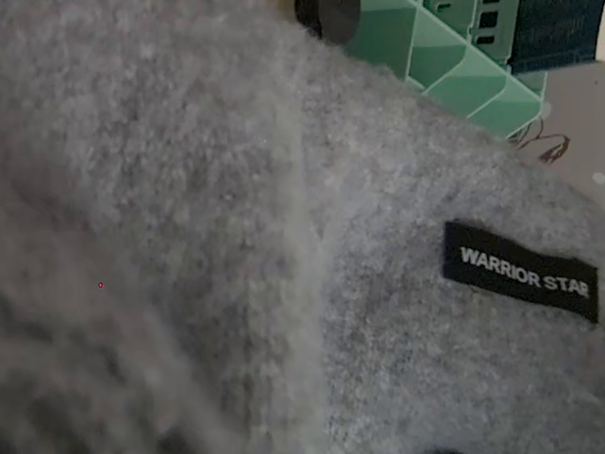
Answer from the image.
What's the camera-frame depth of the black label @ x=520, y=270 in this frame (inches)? About 9.3 inches.
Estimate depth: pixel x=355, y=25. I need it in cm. About 35.6 centimetres.
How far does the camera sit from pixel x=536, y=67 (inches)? About 22.1 inches.
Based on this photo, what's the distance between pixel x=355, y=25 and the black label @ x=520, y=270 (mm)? About 170 millimetres.
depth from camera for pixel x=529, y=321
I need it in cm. About 23.6 centimetres.
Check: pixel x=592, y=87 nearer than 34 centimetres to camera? No.
